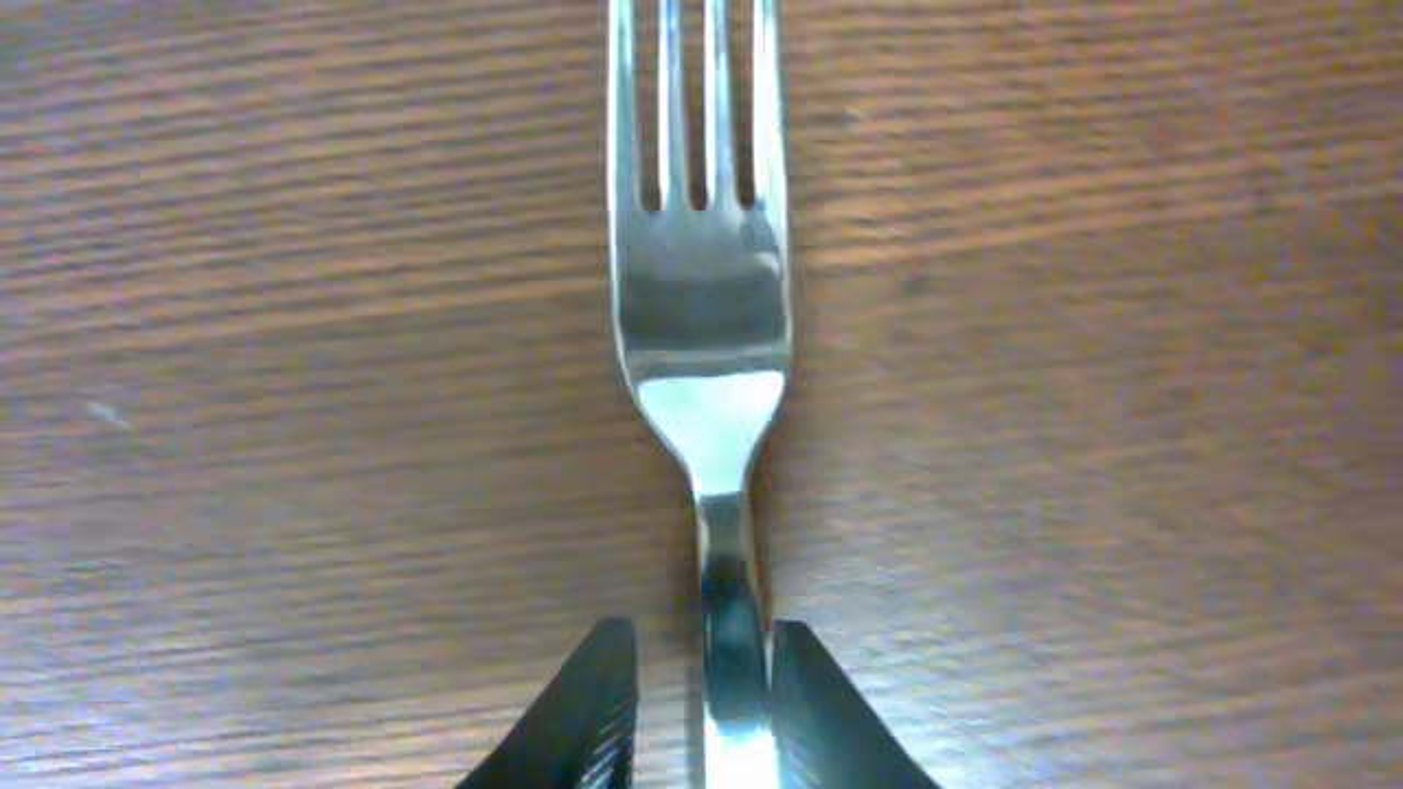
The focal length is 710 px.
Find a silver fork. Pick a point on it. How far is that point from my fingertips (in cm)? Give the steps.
Where the fingertips would meet: at (693, 653), depth ≈ 9.5 cm
Silver fork: at (698, 259), depth ≈ 10.2 cm
Forward = object depth − fingertip depth = 10.2 − 9.5 = 0.7 cm
Right of the fingertips ≈ 0.1 cm
Down from the fingertips ≈ -5.4 cm
Distance = √(forward² + right² + down²) = √(0.7² + 0.1² + (-5.4)²) = 5.4 cm
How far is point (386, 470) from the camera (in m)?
0.103
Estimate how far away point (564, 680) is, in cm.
7.4
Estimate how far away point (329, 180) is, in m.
0.102
